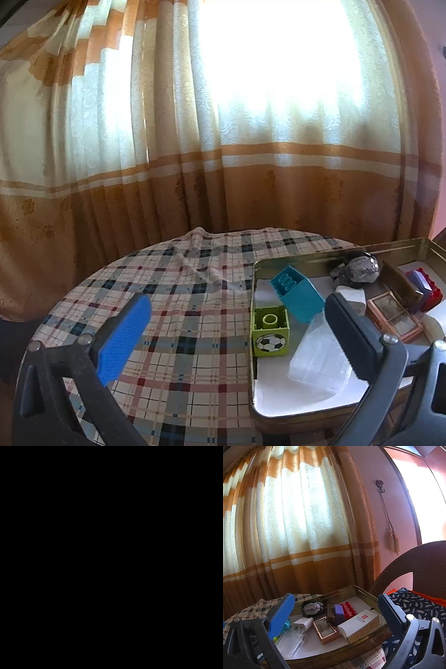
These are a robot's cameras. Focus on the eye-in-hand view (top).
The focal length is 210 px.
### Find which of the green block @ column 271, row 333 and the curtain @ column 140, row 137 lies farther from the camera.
The curtain.

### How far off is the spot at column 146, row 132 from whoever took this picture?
70.0 cm.

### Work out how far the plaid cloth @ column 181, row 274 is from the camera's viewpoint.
33.7 cm.

